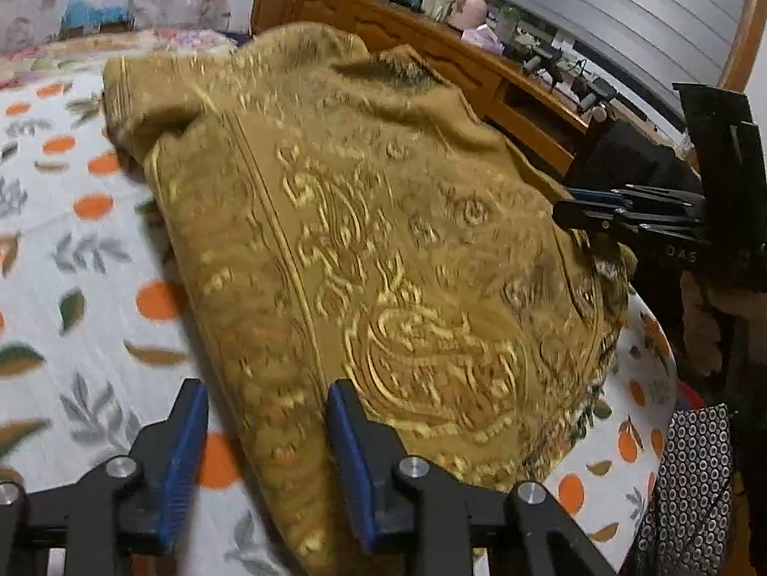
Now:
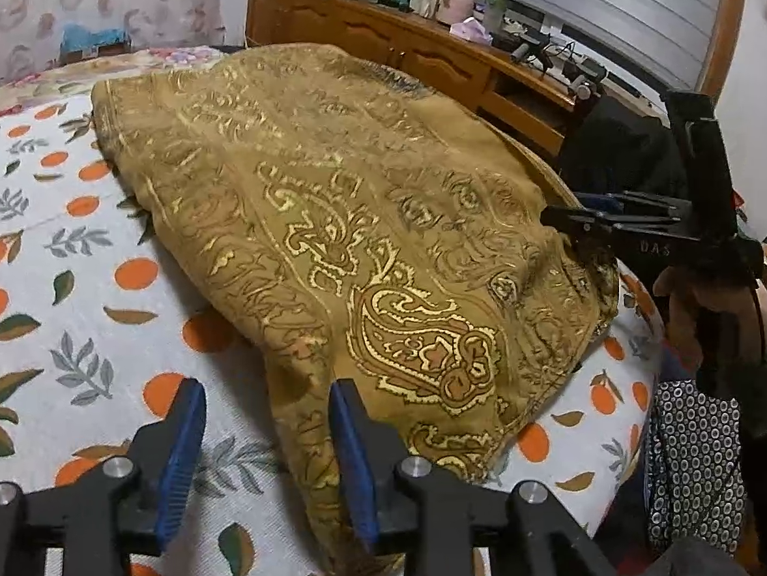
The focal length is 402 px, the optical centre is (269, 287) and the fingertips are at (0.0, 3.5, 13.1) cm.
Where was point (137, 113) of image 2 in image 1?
[152, 97]
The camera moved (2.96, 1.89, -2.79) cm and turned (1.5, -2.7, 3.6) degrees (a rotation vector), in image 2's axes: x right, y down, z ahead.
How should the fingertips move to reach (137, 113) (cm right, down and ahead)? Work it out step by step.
Match in image 1: (152, 97)
Lens distortion: too large to triangulate
Estimated depth: about 26.2 cm
Right of the camera: about -9.6 cm
Down from the camera: about -12.7 cm
From the fingertips = (right, down, depth) - fingertips = (-9.6, -12.7, 26.2) - (0.0, 3.5, 13.1) = (-9.6, -16.2, 13.1) cm
Between the fingers? no
